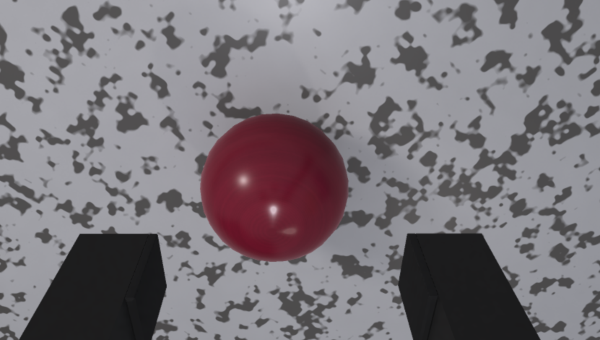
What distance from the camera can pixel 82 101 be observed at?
0.23 m

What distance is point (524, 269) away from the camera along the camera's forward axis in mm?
285

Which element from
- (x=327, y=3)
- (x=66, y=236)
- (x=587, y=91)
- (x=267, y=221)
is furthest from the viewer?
(x=66, y=236)

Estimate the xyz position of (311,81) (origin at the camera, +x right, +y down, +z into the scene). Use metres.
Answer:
(0.006, -0.042, 0.226)

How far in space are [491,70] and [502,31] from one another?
1.8cm

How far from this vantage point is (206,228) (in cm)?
26.8

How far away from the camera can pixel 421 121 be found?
237 mm

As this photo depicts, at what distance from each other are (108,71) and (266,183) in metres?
0.10

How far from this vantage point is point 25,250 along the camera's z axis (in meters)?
0.27

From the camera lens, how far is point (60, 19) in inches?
8.32

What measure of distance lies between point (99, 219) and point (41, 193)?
3.2 centimetres

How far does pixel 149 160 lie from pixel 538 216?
21.5 cm

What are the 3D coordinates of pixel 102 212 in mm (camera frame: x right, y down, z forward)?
(-109, 23, 262)

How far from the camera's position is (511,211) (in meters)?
0.26

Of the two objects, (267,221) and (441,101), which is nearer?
(267,221)

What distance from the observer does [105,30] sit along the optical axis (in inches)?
8.41

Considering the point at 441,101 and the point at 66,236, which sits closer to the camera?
the point at 441,101
